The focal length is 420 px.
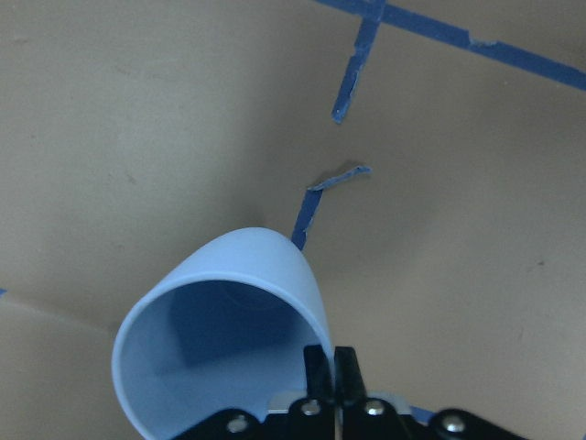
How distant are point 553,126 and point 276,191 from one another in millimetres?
166

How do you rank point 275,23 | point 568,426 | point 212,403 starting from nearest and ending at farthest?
point 212,403, point 275,23, point 568,426

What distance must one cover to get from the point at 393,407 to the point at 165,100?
20.7 cm

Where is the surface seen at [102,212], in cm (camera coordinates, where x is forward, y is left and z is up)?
(26.7, 12.3, 0.4)

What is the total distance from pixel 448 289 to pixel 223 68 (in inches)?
7.63

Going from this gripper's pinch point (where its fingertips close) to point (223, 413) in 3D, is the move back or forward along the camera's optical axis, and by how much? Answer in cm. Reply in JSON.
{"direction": "back", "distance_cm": 5.3}

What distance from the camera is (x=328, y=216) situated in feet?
0.862

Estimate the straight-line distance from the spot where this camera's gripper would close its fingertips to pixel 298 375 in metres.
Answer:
0.049

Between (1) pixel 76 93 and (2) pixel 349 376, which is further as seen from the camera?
(1) pixel 76 93

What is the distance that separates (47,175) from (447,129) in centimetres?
24.4

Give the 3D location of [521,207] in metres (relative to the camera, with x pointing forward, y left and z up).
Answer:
(0.258, -0.137, 0.007)

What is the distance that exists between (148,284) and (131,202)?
56 mm

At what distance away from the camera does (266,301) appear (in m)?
0.265

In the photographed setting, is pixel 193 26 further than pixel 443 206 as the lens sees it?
No

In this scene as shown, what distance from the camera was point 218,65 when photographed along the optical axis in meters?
0.242

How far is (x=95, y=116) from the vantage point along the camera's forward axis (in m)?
0.252

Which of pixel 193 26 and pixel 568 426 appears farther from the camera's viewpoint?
pixel 568 426

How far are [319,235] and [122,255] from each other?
128 millimetres

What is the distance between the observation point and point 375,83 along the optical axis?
24.2cm

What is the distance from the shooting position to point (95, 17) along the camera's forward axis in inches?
9.35

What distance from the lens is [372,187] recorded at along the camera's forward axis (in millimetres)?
257

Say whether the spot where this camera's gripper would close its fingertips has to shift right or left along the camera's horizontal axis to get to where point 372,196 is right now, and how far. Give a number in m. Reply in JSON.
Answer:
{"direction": "right", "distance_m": 0.034}

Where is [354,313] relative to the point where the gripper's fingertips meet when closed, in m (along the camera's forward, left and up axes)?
(0.119, -0.026, -0.004)

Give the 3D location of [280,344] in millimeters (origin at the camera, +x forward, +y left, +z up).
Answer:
(229, 9, -68)

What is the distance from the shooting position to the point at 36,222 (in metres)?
0.270

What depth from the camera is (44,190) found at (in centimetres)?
26.5

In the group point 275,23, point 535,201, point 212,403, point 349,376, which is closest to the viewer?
point 349,376
